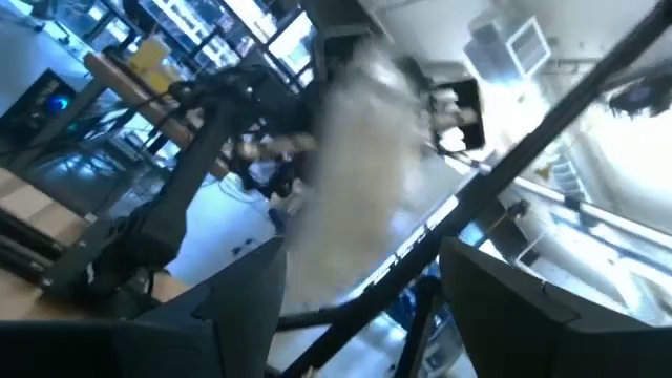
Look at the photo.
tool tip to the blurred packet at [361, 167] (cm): 11
